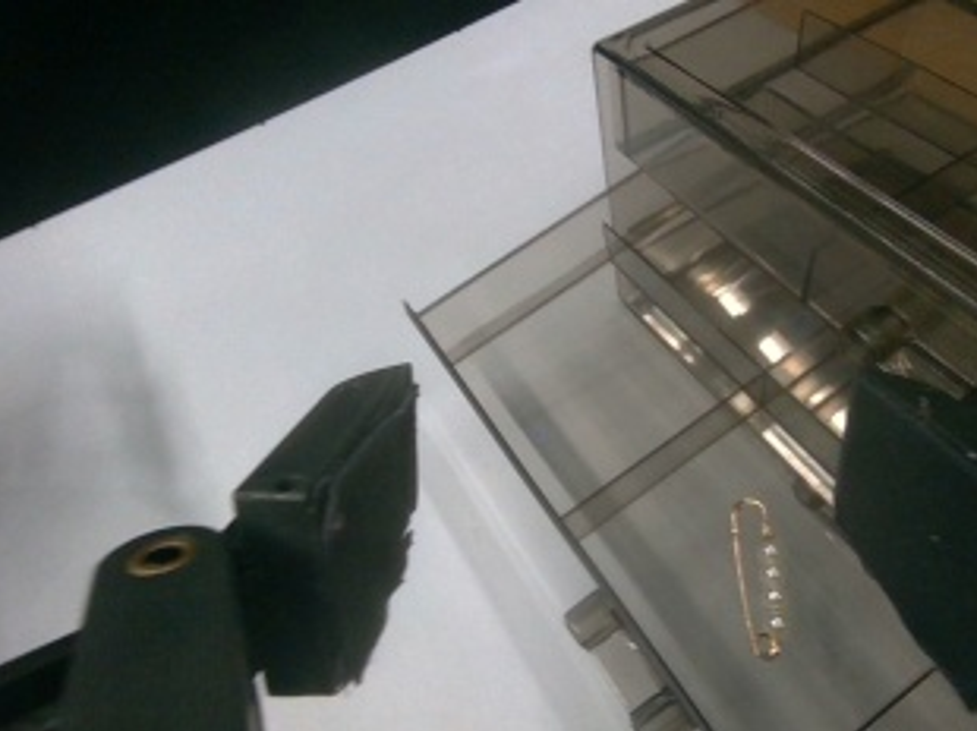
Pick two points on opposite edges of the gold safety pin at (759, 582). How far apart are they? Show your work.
Actual size ≈ 4.6 cm
Edge pixels: (746, 498), (772, 657)
Size in pixels = √((772 - 746)² + (657 - 498)²) = 161 px
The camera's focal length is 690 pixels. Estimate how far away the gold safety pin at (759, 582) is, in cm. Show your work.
Depth = focal length · actual size / size in pixels = 690 · 4.6 / 161 = 19.7 cm
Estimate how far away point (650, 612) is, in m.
0.20
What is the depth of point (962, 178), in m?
0.16
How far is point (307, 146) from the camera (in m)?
0.35
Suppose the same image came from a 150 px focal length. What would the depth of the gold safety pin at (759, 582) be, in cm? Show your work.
Depth = focal length · actual size / size in pixels = 150 · 4.6 / 161 = 4.3 cm
